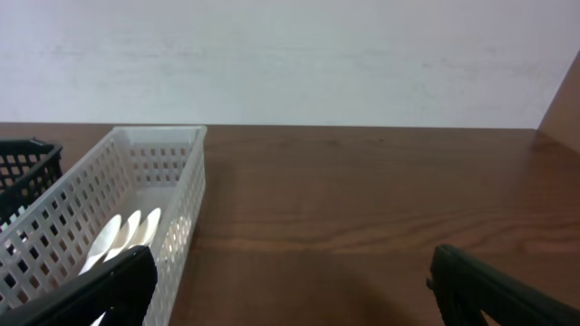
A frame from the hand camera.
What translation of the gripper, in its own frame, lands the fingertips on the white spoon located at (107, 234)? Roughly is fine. 20 cm left, 14 cm down, 19 cm forward
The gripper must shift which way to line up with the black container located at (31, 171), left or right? left
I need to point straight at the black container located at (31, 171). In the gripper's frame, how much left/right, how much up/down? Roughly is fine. 27 cm left, 6 cm down
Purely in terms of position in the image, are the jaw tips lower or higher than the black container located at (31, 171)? lower
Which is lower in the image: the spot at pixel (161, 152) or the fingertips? the fingertips
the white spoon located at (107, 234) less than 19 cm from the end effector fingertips no
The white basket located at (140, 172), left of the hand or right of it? left
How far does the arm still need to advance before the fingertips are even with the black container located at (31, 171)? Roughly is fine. roughly 20 cm
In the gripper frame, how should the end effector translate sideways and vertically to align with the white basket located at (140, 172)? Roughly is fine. 21 cm left, 11 cm down
